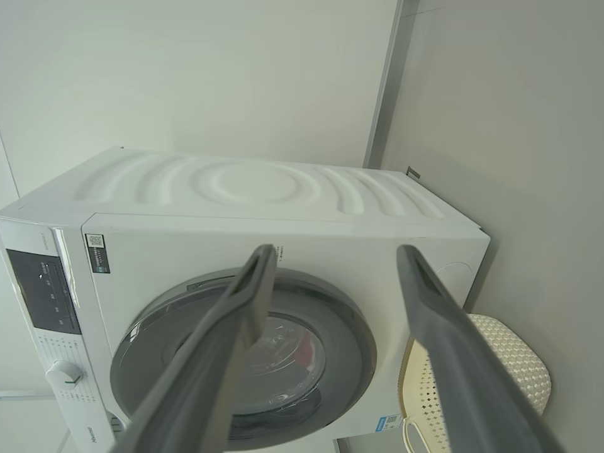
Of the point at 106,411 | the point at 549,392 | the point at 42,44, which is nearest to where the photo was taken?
the point at 549,392

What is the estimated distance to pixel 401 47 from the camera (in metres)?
0.939

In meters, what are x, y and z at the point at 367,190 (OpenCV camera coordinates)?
(0.142, -0.078, 0.670)

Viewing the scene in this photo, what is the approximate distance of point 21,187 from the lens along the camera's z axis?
3.008 ft

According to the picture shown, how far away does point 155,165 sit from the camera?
69.6 cm

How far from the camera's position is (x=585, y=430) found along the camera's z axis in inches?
13.04

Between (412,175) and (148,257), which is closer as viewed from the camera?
(148,257)

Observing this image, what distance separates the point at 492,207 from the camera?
563mm

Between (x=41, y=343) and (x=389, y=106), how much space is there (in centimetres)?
105.7

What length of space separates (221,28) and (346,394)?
0.939 m

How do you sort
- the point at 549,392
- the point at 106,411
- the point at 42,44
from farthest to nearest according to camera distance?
the point at 42,44
the point at 106,411
the point at 549,392

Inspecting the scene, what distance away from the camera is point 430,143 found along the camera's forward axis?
81.9 cm

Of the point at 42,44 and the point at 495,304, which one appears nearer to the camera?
the point at 495,304

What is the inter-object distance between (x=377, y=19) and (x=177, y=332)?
93.4cm

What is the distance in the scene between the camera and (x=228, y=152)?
966mm

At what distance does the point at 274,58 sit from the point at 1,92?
705 mm

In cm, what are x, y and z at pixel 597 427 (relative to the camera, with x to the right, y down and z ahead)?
(35.9, 24.4, 31.7)

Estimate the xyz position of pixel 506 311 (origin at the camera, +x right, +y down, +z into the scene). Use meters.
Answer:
(0.351, 0.144, 0.492)

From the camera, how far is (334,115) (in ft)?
3.148

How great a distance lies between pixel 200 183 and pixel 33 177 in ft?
2.083

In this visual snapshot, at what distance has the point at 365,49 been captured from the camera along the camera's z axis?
905 millimetres

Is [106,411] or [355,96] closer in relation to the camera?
[106,411]

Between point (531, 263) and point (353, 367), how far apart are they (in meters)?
0.348
